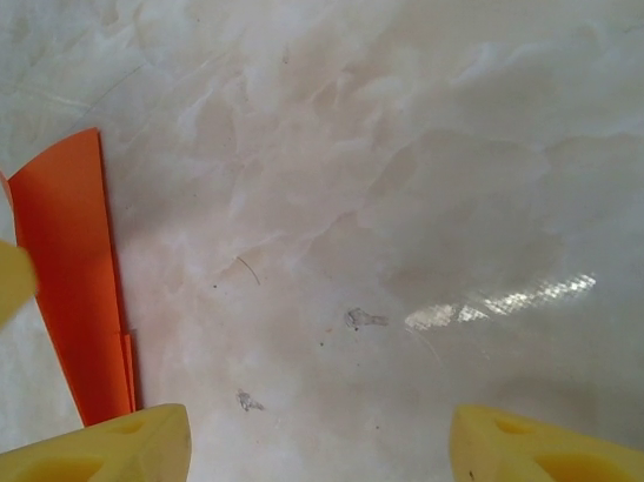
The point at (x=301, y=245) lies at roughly 0.147 metres from the camera.
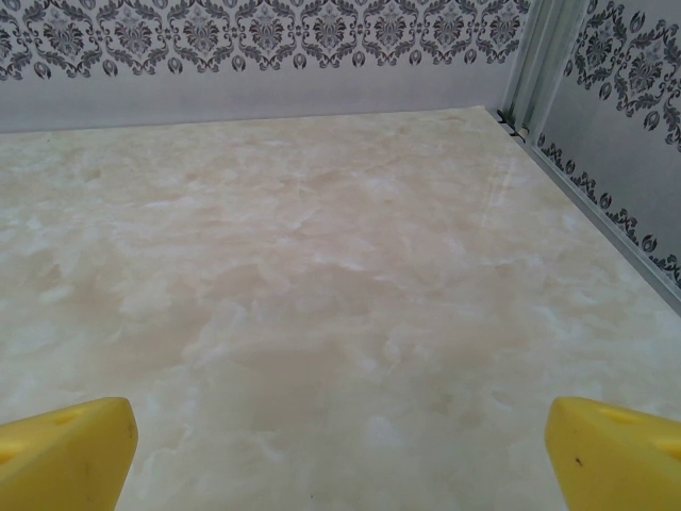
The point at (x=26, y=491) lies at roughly 0.063 metres from the camera.
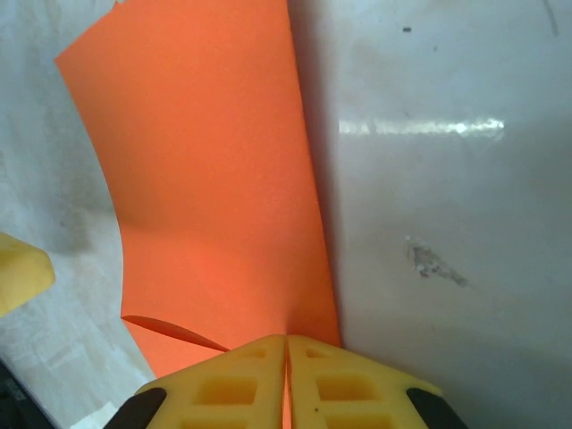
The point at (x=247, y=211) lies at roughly 0.092 metres from the camera.
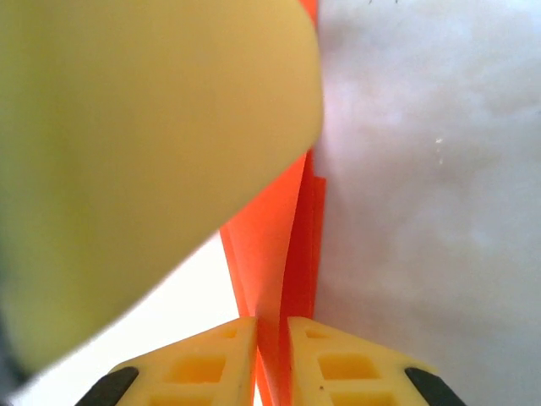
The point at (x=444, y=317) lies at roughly 0.081 metres from the camera.
